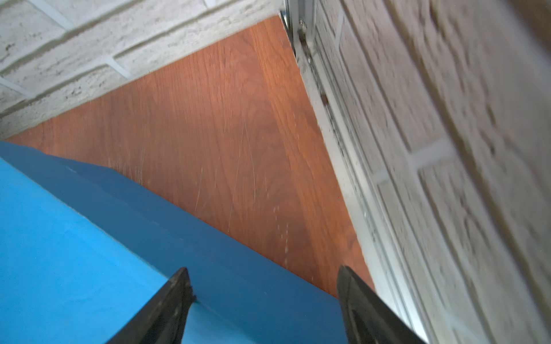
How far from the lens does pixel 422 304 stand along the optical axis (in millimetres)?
201

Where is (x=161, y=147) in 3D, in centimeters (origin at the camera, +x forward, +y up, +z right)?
(25.5, 2.6, -13.9)

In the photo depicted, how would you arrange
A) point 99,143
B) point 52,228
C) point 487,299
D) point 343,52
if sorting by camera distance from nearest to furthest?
point 487,299, point 52,228, point 343,52, point 99,143

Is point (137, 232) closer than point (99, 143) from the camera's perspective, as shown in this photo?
Yes

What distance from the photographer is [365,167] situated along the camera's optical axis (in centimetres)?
24.4

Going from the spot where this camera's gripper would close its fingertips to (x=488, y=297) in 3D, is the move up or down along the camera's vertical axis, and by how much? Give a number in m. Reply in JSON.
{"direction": "down", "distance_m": 0.019}

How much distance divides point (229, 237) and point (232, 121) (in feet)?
0.42

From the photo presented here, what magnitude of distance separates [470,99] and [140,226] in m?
0.20

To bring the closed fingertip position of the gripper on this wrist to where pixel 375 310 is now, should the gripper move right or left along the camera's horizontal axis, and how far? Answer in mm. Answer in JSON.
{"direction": "right", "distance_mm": 37}

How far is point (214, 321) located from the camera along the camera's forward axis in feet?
0.31

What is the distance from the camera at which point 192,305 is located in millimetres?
98

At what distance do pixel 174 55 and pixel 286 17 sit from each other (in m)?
0.18

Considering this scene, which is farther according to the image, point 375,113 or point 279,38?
point 279,38

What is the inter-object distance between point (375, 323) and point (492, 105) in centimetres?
9.4

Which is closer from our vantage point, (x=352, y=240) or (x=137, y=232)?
(x=137, y=232)

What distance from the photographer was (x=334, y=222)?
19.7 cm

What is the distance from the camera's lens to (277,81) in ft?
0.78

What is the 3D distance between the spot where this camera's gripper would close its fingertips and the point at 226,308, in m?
0.03

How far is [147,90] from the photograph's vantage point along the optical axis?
0.914 ft

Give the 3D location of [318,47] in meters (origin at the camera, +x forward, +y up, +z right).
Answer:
(0.284, 0.166, 0.077)

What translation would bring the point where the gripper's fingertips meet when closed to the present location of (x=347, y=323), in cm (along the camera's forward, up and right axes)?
(-1.0, -1.3, 3.6)

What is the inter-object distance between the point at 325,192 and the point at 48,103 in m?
0.43

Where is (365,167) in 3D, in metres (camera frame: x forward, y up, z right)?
(0.242, 0.002, 0.124)

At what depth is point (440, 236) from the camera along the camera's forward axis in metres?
0.14

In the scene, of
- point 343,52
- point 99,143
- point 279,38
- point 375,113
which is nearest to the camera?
point 375,113

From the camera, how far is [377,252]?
234mm

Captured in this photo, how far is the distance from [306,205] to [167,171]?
0.575 feet
